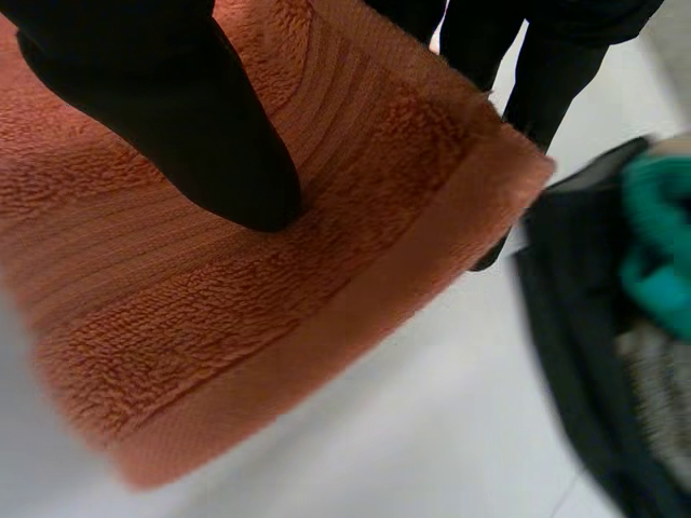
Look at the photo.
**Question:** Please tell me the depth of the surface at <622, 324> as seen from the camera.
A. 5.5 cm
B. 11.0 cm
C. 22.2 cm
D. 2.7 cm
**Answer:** C

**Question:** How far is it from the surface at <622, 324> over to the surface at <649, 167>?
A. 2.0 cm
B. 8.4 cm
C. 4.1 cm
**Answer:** B

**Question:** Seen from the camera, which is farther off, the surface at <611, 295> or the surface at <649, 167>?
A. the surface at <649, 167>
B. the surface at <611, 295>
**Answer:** B

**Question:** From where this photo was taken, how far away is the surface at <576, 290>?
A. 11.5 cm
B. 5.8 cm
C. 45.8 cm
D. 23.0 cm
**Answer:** D

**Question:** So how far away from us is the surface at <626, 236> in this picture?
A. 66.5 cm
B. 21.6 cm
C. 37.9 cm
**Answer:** B

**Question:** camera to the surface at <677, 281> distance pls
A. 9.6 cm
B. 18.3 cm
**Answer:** B

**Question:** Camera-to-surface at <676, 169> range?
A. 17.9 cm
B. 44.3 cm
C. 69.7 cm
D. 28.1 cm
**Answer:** A

